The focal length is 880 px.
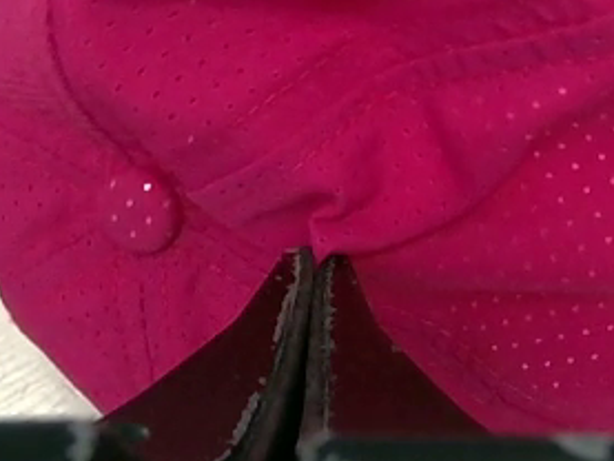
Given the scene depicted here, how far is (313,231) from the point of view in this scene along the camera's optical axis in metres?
0.146

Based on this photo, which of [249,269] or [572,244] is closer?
[572,244]

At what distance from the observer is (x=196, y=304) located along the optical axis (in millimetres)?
167

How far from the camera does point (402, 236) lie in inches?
5.65

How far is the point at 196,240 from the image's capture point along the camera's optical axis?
0.535 ft

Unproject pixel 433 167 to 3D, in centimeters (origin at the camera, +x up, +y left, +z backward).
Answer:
(1.0, -2.1, -14.1)

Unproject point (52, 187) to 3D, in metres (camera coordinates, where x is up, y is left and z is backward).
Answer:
(0.008, 0.048, -0.168)

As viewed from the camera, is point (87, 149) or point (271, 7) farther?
point (87, 149)

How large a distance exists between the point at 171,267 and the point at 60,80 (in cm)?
4.0

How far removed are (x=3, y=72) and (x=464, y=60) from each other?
83 mm

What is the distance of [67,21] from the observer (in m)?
0.148

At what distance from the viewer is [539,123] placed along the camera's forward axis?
0.134m

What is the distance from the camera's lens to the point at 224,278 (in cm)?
16.3

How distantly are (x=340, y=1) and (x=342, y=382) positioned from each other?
71 millimetres

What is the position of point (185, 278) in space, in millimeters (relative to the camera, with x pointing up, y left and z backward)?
(-9, 23, -166)

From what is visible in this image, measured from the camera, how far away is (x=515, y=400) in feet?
0.517

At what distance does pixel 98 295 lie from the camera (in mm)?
174

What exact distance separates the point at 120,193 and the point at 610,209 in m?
0.086

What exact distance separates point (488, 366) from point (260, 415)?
0.084m

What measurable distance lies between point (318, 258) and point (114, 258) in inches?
1.94
